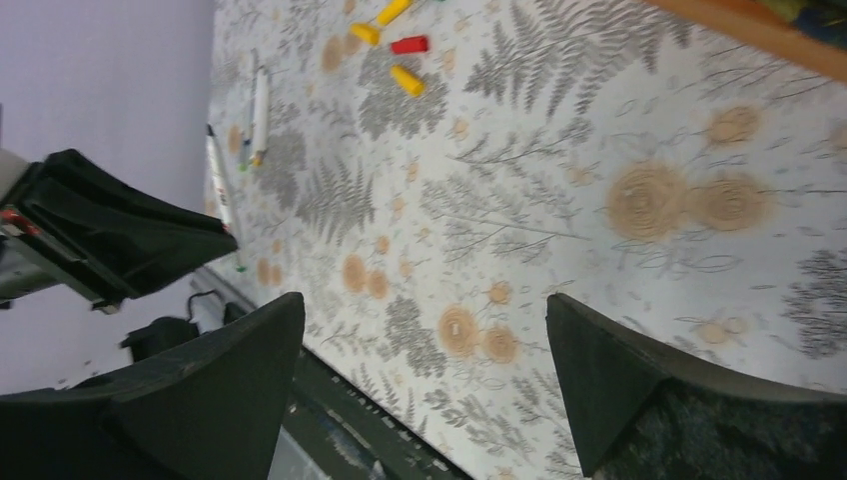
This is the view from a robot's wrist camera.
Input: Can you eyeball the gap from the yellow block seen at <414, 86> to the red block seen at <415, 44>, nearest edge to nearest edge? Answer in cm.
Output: 1.3 centimeters
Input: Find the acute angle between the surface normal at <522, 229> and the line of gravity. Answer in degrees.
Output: 0°
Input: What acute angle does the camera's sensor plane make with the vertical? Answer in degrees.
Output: 45°
